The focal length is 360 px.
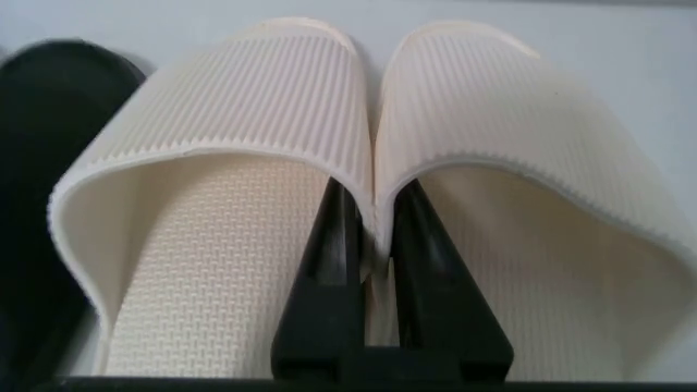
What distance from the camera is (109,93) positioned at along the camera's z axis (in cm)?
17.7

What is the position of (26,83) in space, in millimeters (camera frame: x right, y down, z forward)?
(-162, -57, 179)

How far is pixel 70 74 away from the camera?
177 mm

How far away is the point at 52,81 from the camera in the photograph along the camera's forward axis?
179mm

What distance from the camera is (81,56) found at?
0.566 feet

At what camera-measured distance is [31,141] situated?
18.9cm

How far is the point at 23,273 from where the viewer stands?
0.570ft

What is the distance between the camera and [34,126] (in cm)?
18.7

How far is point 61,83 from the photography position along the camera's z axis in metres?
0.18

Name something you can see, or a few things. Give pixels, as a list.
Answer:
- white slippers (272, 109)
